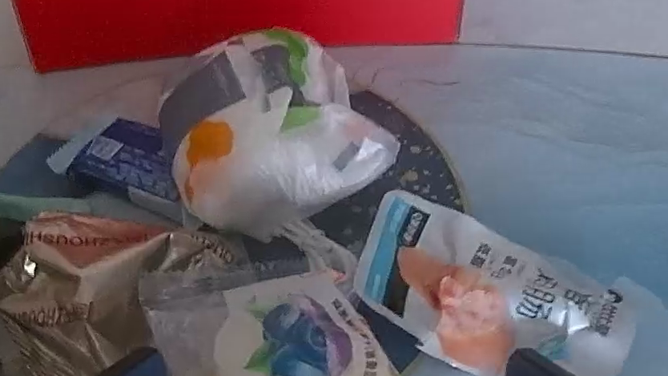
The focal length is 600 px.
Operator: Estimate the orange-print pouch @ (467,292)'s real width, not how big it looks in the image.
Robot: Around 4.8 cm
